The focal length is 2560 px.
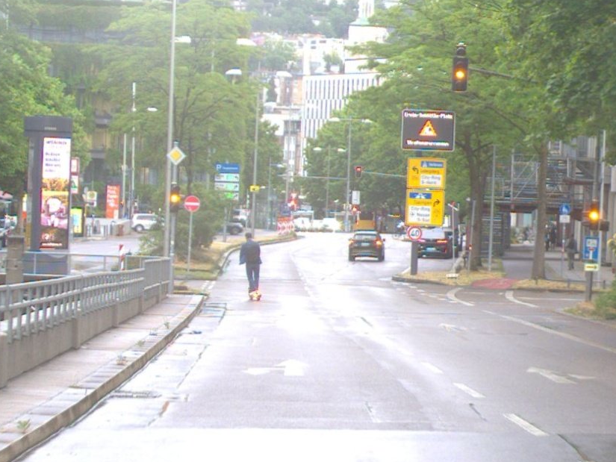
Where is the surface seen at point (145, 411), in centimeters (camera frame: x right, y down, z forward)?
(-156, 172, 2454)

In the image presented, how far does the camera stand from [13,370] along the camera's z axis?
81.5ft

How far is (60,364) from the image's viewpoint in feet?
97.0

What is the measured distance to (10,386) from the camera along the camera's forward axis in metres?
24.7

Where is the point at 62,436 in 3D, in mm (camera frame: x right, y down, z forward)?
(-1943, 1622, 20346)

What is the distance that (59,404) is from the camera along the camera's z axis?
23.1 m

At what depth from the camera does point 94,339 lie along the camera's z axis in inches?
1373

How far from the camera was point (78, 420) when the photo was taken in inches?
855

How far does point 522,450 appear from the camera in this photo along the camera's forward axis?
2011 cm

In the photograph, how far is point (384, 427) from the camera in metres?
22.7

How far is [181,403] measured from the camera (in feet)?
84.9

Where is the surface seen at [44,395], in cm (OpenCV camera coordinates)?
(-246, 153, 2401)
